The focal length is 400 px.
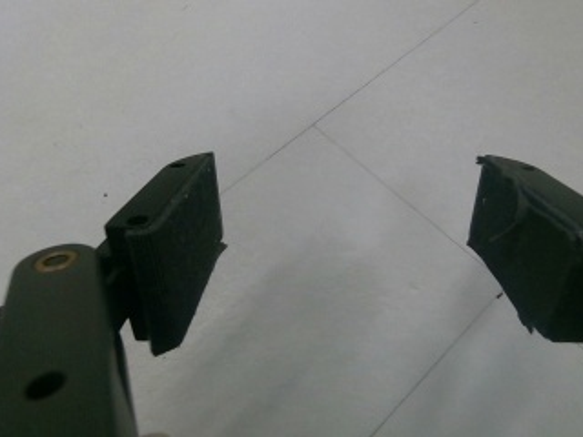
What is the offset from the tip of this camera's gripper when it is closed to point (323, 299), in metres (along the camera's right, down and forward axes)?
(-0.002, 0.031, 0.020)

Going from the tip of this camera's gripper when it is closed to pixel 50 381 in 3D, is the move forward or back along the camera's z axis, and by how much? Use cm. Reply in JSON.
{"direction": "back", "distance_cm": 5.2}

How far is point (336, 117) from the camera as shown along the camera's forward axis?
161mm

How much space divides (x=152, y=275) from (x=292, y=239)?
6.5cm

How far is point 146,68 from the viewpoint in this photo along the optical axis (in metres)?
0.19

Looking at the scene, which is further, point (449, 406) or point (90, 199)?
point (90, 199)

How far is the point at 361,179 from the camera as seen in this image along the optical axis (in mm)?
146

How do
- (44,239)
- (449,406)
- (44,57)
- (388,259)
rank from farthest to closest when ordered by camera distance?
(44,57) > (44,239) > (388,259) > (449,406)

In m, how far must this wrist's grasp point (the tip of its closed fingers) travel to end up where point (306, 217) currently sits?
0.04

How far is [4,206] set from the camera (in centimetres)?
16.0

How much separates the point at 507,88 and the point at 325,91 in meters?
0.07

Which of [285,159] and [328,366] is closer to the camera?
[328,366]

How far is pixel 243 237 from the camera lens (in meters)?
0.14

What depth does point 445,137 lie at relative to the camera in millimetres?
150

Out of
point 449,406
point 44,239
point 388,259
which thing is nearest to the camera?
point 449,406

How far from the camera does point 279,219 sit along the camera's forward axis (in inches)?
5.60

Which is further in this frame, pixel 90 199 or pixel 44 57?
pixel 44 57

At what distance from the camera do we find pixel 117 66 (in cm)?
19.1

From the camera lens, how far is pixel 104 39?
0.660ft

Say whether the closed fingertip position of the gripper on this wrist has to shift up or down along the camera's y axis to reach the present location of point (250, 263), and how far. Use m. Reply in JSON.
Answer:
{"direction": "down", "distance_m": 0.020}

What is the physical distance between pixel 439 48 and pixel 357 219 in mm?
94

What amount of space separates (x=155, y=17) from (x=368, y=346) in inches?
7.44

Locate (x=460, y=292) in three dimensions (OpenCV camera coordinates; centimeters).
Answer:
(5.4, 2.4, 12.2)

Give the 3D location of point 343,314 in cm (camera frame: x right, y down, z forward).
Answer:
(1.7, 3.0, 12.4)

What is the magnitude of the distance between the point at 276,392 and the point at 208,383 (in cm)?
2.0

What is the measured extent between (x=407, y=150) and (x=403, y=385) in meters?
0.08

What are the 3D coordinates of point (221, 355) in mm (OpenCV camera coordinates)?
(-21, 42, 123)
